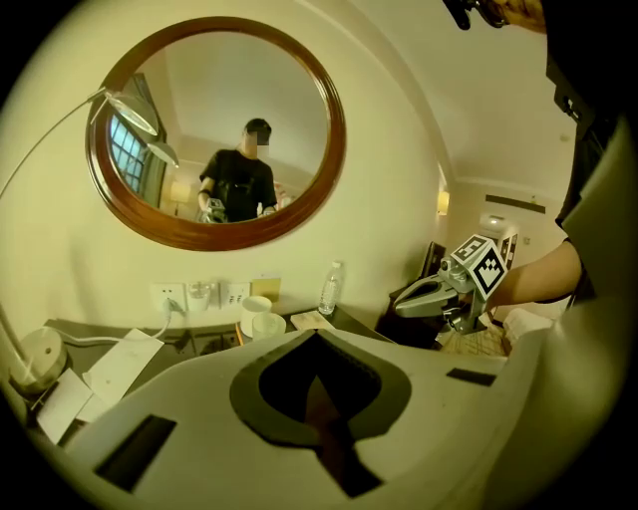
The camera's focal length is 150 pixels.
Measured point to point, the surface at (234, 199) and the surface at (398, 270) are 124.8 cm apart.
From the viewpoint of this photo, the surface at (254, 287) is 45.7 cm away.
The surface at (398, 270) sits 116.1 cm from the camera.
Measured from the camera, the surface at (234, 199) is 35.6 cm away.
